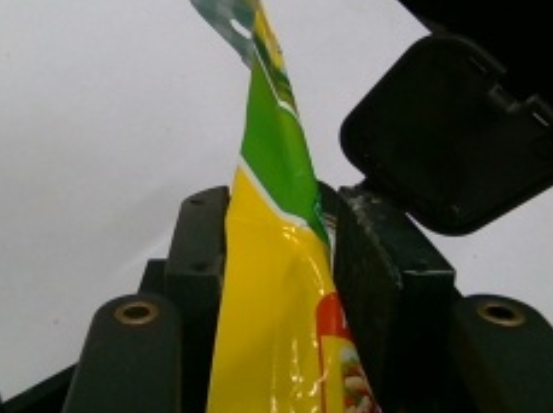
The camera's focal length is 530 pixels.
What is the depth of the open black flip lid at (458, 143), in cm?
20.2
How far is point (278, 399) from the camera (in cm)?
7.5
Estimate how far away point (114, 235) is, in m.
0.282
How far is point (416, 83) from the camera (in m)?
0.196
